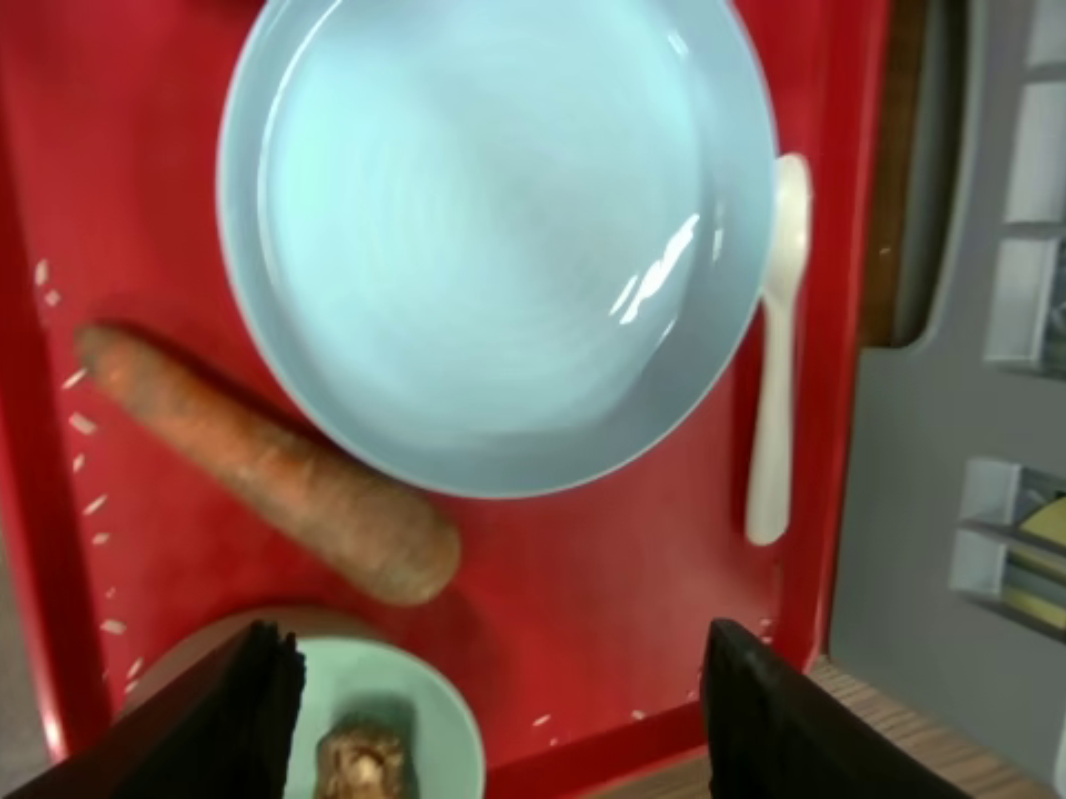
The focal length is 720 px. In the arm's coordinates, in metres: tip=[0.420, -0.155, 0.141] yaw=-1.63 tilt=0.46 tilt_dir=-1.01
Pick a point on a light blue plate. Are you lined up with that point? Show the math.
Light blue plate: at (496, 158)
Spot straight below the gripper: (334, 436)
Error right in the image ≈ 0.056 m
Error up in the image ≈ 0.083 m
Image right, in the arm's axes = (cos(yaw), sin(yaw)) = (cos(-1.63), sin(-1.63)) = (-0.059, -0.998)
Image up, in the arm's axes = (-sin(yaw), cos(yaw)) = (0.998, -0.059)
Move = error right × image right + error up × image up = 0.056 × (-0.059, -0.998) + 0.083 × (0.998, -0.059) = (0.080, -0.061) m
New position = tip + move = (0.420, -0.155) + (0.080, -0.061) = (0.500, -0.216) m
Length of the move = √(0.080² + (-0.061)²) = 0.101 m
Lined up (within 0.02 m)? 0.101 ≥ 0.02, so no
